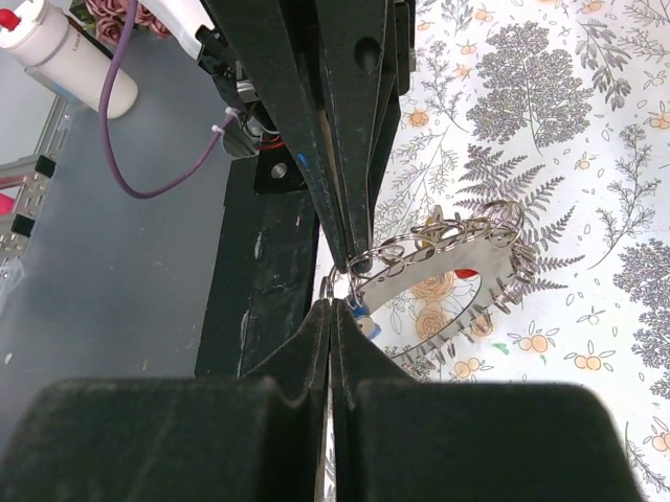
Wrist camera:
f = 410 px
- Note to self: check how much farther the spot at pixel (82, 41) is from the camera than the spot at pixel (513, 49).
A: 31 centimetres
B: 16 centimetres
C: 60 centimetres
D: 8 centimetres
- B
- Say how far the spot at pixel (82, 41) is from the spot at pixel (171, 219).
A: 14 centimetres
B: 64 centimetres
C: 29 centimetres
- C
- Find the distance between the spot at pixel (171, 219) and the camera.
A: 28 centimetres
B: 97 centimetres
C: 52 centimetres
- C
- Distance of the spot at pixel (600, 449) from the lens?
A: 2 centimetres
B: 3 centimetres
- B
